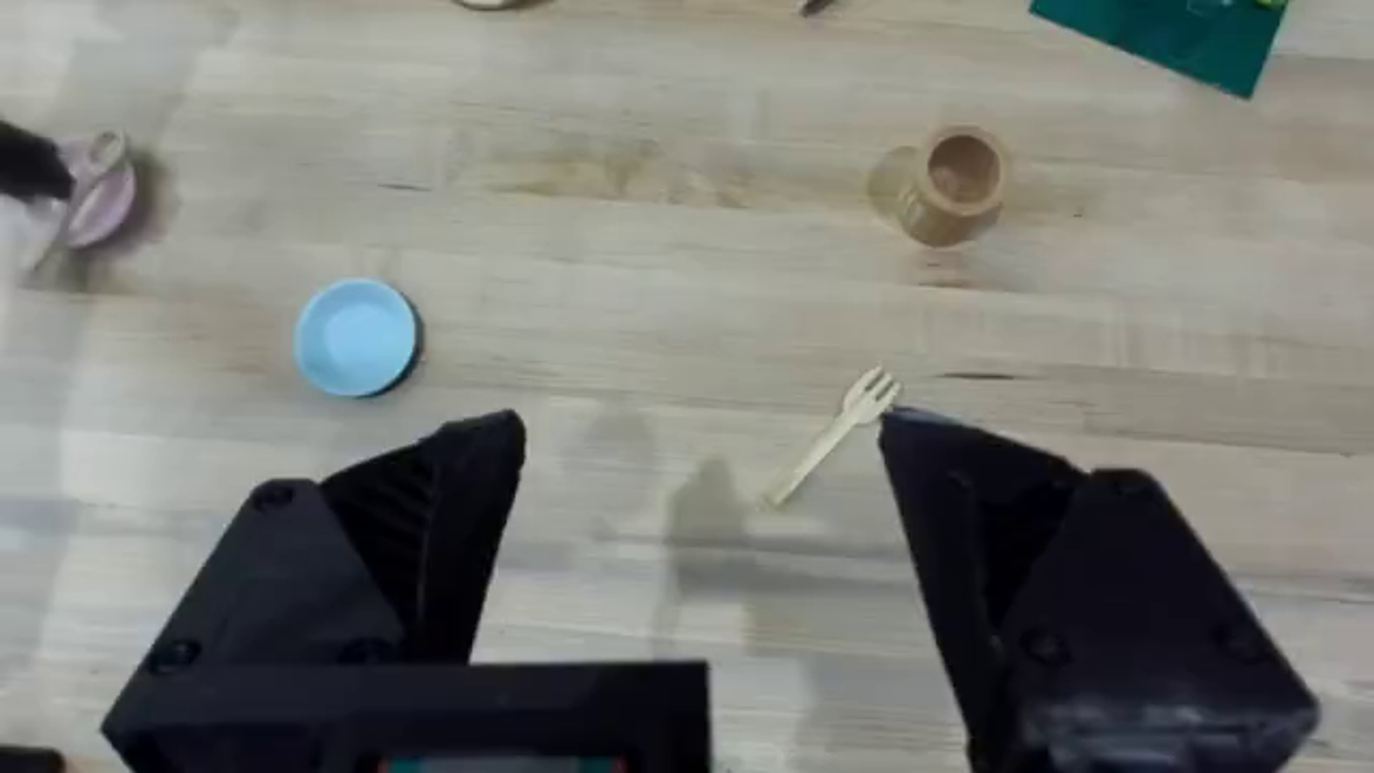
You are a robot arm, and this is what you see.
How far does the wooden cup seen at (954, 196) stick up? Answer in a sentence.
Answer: The wooden cup seen at (954, 196) rises 5.8 centimetres from the table.
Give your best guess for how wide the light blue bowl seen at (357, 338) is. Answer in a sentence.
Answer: To fit around the light blue bowl seen at (357, 338), the fingers should spread 8.1 centimetres.
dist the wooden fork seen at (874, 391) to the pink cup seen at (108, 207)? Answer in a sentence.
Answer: Going straight from the wooden fork seen at (874, 391) to the pink cup seen at (108, 207) covers 53.1 centimetres.
